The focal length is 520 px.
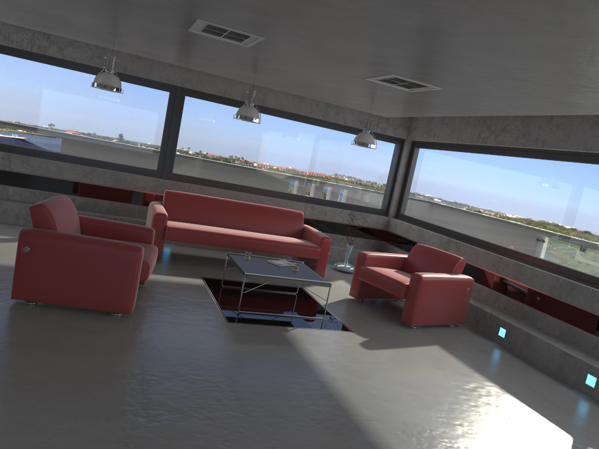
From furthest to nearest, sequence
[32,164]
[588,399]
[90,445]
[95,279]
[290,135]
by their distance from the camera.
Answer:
[290,135]
[32,164]
[588,399]
[95,279]
[90,445]

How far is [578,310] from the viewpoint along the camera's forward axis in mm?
5813

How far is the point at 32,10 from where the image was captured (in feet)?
17.0

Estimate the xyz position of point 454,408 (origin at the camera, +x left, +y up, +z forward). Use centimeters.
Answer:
(-126, -149, 420)

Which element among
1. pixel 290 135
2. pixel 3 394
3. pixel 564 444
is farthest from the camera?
pixel 290 135

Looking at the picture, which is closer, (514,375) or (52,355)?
(52,355)

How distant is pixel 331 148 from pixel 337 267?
7.21ft

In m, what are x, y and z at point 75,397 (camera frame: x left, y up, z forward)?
(1.39, -1.08, 3.23)

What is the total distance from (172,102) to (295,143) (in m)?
2.19

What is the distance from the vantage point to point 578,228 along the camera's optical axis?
20.3 feet

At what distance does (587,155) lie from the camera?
6.13m

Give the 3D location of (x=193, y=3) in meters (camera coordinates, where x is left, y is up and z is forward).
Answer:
(0.74, 1.55, 3.65)

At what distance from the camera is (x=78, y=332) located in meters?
4.21

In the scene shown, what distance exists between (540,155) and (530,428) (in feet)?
12.9

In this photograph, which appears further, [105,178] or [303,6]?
[105,178]

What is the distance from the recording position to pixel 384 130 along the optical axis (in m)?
9.48

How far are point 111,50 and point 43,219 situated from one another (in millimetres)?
4058

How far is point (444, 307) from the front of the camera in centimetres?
642

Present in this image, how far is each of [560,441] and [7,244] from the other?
6.23 metres

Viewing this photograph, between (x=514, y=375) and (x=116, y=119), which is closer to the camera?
(x=514, y=375)

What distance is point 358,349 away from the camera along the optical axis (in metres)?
5.12

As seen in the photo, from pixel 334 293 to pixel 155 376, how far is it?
3.77 meters

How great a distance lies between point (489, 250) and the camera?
7406 mm
